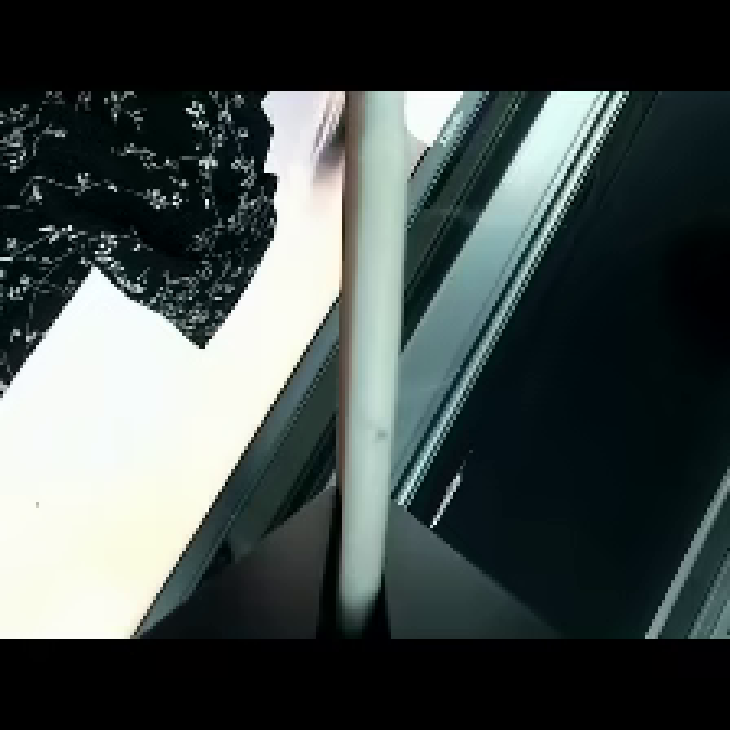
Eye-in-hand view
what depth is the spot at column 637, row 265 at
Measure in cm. 40.8 cm.
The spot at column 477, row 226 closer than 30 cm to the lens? No
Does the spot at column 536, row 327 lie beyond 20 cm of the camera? Yes
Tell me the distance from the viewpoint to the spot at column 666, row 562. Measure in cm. Around 38.9 cm.
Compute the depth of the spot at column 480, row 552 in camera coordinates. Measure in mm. Roughly 362 mm.
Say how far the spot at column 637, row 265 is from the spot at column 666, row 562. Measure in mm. 152 mm
